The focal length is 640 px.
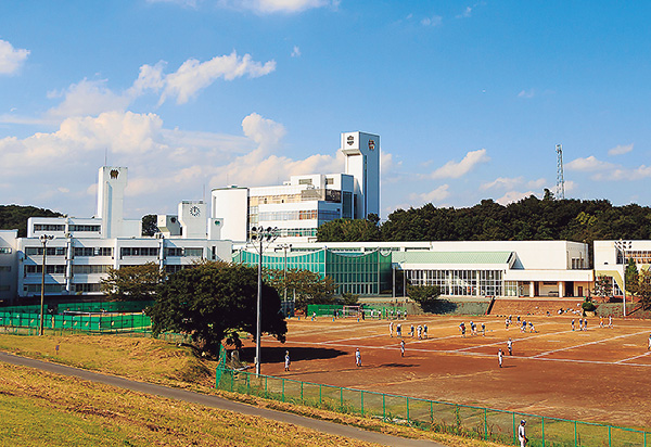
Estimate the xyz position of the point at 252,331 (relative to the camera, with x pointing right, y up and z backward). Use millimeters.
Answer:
(-5694, -8393, -50094)

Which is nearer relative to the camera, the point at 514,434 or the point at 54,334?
the point at 514,434

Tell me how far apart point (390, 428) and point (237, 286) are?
2331cm

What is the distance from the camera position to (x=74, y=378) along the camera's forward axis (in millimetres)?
35906

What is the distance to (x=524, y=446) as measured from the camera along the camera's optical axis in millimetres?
25062

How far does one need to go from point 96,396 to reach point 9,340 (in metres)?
24.2

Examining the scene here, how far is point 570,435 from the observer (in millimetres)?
26172

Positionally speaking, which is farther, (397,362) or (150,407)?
(397,362)

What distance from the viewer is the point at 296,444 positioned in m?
24.1

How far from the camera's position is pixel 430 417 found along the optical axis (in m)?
30.0

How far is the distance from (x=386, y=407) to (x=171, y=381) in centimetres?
1308

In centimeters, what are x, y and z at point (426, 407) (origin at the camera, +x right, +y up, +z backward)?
(502, -909, -3186)

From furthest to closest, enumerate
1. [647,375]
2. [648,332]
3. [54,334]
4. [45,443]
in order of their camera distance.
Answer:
[648,332], [54,334], [647,375], [45,443]

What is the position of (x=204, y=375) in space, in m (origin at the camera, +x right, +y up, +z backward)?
(-7.74, -9.75, -41.22)

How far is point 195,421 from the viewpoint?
87.6 ft

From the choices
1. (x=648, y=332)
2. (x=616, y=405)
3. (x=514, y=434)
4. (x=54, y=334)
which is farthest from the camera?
(x=648, y=332)

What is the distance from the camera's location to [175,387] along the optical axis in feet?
117

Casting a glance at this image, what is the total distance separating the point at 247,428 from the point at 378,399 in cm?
989

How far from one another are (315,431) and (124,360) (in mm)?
21140

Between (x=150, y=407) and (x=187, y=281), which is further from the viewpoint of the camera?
(x=187, y=281)

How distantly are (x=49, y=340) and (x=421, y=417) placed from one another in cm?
3209

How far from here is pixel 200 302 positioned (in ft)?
156

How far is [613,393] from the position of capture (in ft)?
123
